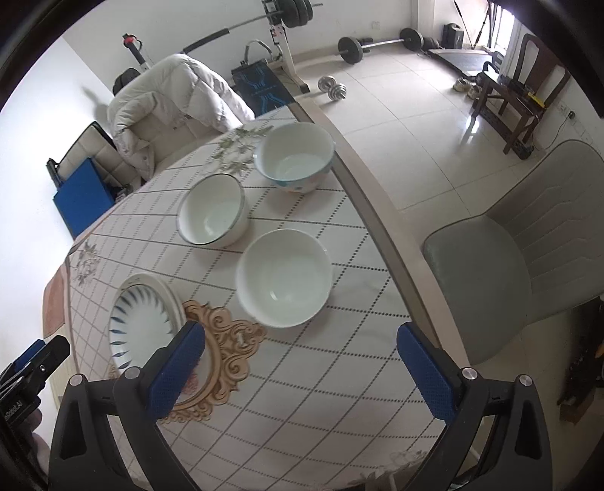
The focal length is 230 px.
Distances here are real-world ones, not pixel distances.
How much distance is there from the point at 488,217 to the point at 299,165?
0.590 m

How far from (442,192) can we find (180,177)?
45.33 inches

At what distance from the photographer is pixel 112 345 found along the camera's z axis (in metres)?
0.290

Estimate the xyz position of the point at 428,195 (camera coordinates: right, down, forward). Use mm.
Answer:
(646, -309, 1016)

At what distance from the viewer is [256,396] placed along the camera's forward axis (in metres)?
0.270

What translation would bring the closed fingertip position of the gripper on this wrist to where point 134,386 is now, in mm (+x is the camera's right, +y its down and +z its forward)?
(-58, 8, -74)

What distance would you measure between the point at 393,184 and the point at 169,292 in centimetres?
110.0

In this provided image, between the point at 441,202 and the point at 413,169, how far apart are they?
0.767ft

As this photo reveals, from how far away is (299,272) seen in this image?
1.009ft

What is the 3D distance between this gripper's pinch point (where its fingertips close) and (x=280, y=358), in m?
0.180

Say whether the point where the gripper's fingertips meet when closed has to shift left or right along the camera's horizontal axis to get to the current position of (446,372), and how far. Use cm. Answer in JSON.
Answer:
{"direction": "right", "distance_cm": 5.2}

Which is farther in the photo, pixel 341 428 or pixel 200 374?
pixel 200 374

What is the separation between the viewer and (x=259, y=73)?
1323 mm

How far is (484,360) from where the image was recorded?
42.3cm

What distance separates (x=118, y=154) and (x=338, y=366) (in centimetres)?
120.2

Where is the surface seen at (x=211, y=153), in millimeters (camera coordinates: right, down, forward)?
(-178, -208, 412)

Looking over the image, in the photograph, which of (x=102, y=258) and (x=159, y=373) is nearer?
(x=159, y=373)

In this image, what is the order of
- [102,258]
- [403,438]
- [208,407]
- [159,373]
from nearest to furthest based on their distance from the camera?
[159,373], [403,438], [208,407], [102,258]

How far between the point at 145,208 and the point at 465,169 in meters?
1.457

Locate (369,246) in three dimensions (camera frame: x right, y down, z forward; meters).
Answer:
(0.091, -0.014, 0.299)

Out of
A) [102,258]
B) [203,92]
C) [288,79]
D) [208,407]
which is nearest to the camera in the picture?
[208,407]

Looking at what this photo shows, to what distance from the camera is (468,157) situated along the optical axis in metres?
1.029

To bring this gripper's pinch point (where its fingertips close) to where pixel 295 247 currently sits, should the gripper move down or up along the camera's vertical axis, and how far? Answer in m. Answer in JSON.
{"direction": "up", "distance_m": 0.049}

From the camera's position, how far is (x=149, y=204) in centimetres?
41.3

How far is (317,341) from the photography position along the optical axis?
27.8 centimetres

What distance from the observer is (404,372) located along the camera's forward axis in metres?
0.244

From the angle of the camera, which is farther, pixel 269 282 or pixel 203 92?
pixel 203 92
